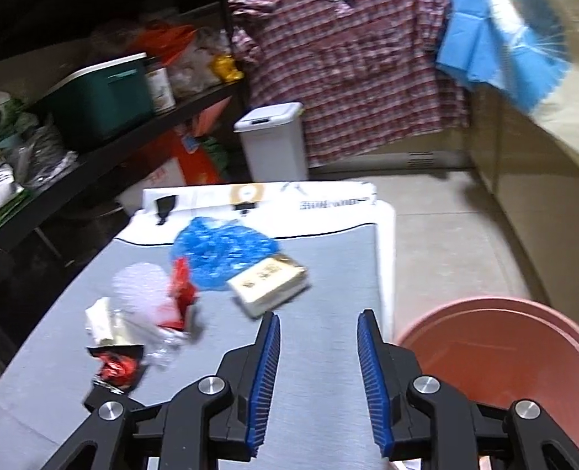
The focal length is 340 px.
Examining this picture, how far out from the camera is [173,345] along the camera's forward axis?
33.0 cm

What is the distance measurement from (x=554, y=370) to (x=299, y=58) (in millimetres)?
1166

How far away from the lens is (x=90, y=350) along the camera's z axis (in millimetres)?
295

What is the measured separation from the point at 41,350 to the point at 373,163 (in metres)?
1.25

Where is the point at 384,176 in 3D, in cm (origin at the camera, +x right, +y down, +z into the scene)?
(36.9, -23.2, 127.9)

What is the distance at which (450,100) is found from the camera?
1003 millimetres

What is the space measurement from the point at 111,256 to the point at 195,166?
1.768ft

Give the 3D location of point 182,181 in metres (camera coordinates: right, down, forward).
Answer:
(-0.298, -0.147, 0.902)

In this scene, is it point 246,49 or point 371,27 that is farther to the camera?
point 246,49

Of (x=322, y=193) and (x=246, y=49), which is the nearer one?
(x=322, y=193)

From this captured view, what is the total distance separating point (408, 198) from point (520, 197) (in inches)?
19.21

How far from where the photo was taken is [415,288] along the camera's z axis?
2.499 ft

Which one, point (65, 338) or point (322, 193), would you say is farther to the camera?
point (322, 193)

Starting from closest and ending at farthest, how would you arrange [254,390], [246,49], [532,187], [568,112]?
[254,390] → [568,112] → [532,187] → [246,49]

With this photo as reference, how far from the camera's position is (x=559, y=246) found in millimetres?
457

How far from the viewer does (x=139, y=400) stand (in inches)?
10.78

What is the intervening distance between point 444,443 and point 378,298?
27.1 cm

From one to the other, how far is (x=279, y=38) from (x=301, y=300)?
105.0 cm

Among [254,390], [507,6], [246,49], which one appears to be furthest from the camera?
[246,49]

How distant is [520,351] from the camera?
32.4cm

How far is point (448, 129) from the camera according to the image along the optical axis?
1.06m

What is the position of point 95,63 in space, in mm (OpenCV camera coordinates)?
(-551, -474, 745)

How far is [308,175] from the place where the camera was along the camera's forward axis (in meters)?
1.36
